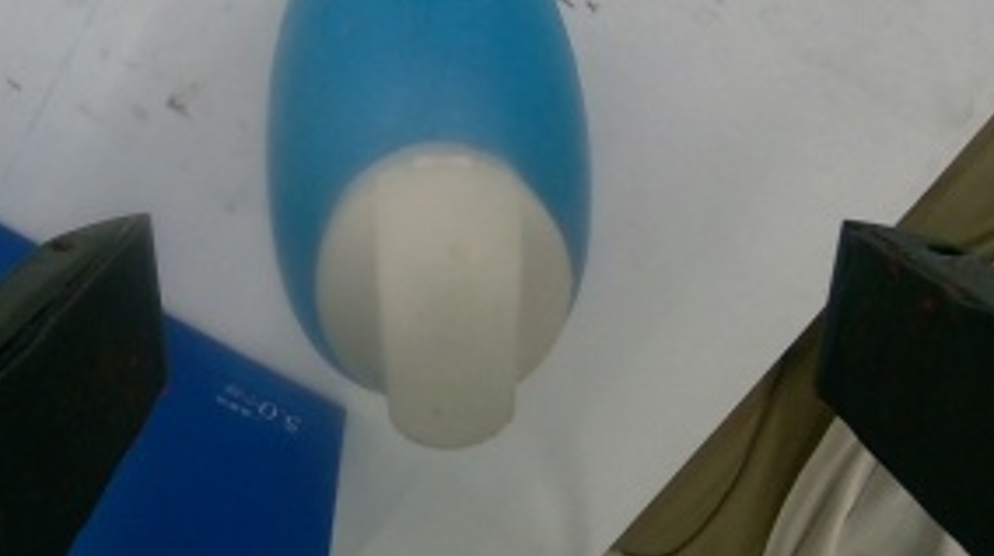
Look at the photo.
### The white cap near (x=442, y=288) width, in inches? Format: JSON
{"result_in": 1.2}

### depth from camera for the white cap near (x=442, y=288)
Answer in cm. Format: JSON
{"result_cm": 8.8}

